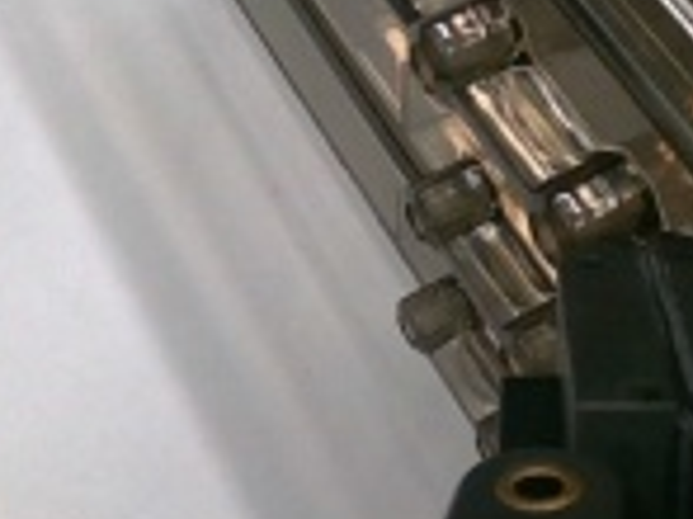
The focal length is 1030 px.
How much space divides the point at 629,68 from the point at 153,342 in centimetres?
13.3

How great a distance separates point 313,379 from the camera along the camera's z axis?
0.627ft

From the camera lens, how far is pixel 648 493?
73 millimetres

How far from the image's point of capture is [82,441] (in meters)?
0.189

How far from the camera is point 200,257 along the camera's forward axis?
0.204 meters

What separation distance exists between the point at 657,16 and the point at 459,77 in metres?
0.024

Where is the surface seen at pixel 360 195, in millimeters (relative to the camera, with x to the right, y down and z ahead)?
(4, -13, 209)

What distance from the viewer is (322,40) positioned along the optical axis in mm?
184

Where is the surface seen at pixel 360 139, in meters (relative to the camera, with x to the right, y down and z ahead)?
(0.003, -0.022, 0.192)

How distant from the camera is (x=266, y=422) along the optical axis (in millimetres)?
188

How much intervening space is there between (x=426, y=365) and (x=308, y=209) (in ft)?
0.132

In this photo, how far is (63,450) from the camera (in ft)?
0.618

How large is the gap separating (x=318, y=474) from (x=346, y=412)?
1.2cm

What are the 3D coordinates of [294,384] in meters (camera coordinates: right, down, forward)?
(-0.008, 0.023, 0.191)

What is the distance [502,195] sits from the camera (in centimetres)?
12.8

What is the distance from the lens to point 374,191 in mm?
198
